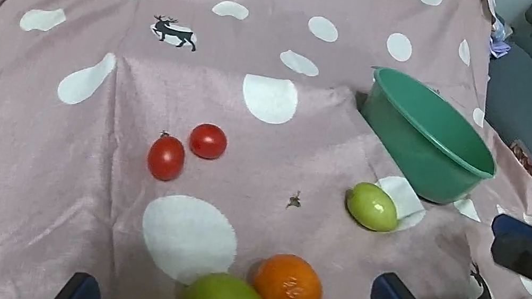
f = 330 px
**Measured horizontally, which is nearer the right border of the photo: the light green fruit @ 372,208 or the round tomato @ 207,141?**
The light green fruit.

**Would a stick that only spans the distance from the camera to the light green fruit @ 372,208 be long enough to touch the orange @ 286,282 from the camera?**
Yes.

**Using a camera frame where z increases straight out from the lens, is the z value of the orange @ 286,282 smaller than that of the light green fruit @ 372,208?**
Yes.

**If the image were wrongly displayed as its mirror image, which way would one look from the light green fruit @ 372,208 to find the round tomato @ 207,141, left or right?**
Right.

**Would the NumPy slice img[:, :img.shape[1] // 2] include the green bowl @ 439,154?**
No.

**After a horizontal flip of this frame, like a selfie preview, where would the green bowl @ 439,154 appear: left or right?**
Left.

